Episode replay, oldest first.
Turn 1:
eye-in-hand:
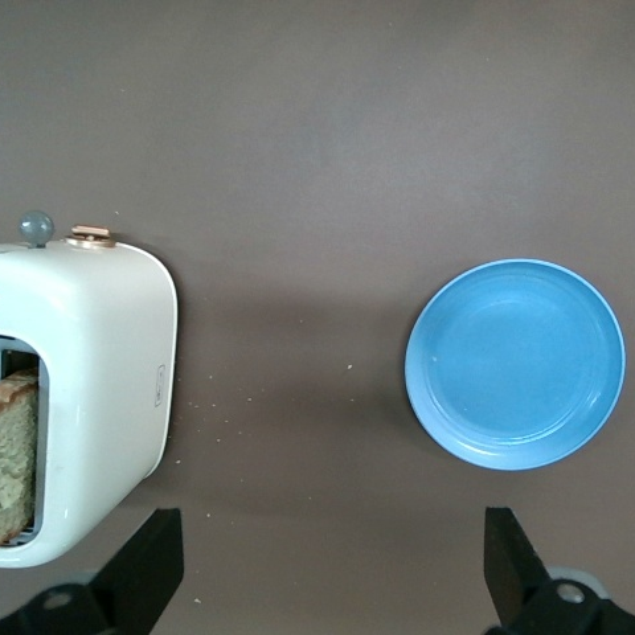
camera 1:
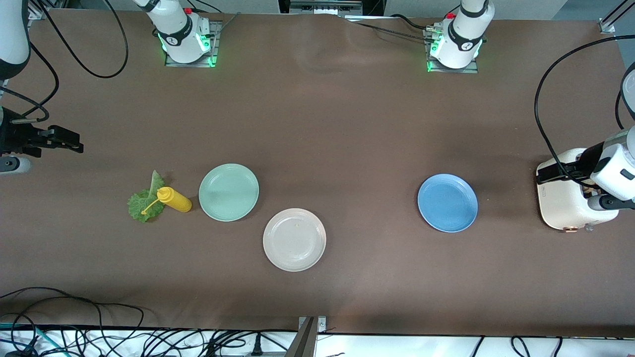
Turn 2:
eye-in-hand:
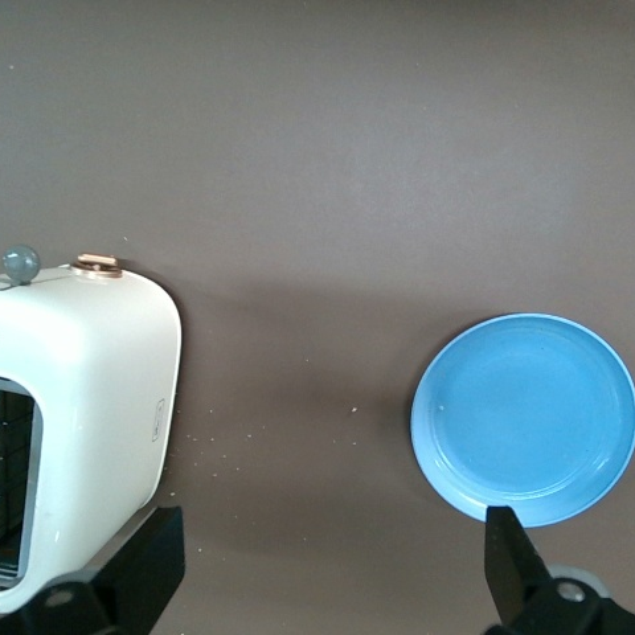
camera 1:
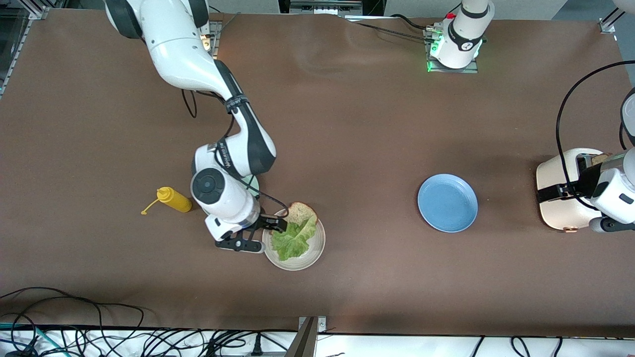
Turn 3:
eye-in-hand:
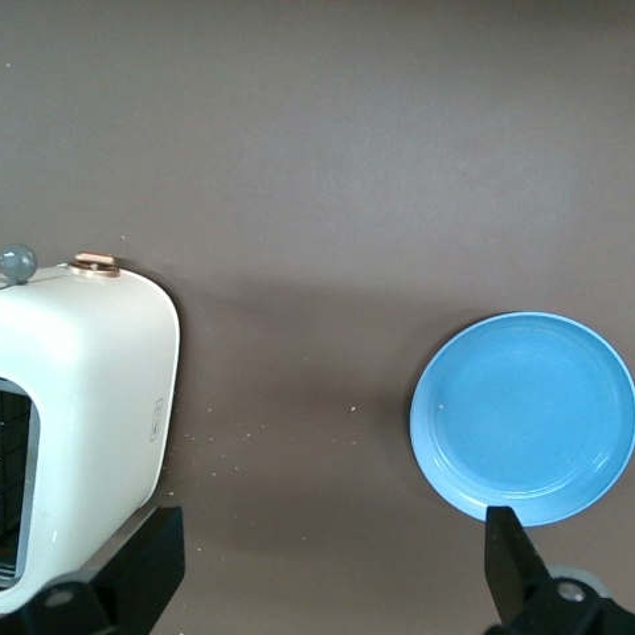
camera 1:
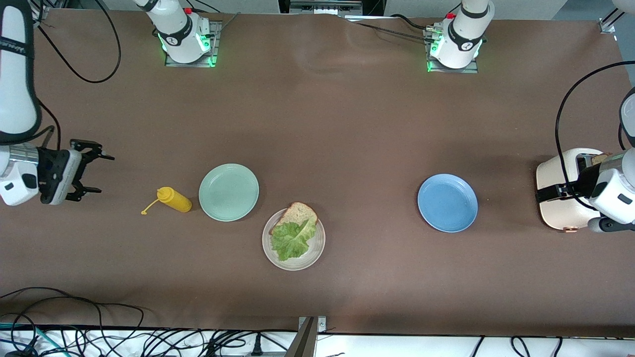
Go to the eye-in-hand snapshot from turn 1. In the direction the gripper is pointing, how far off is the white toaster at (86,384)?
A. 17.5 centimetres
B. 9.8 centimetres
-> A.
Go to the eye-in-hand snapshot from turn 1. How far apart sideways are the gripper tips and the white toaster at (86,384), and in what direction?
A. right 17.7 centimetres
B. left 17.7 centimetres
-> B.
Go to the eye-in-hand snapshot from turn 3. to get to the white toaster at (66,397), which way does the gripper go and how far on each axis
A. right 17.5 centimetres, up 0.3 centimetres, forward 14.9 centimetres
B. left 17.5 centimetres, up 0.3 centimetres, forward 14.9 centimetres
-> B.
